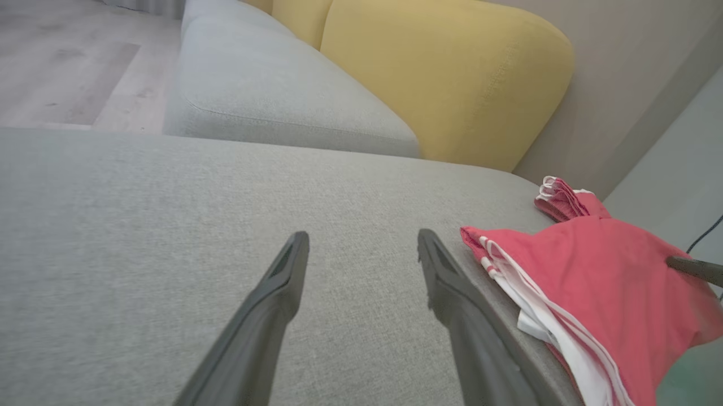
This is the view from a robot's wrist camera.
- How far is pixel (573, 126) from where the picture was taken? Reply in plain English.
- It's 72.0cm away.
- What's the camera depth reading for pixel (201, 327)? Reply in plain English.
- The depth is 14.2cm.
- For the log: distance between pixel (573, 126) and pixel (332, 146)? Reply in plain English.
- It's about 64.9cm.
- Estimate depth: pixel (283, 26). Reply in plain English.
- I'd say 155.5cm.
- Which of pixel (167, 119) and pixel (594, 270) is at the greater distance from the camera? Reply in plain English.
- Pixel (167, 119) is the more distant one.
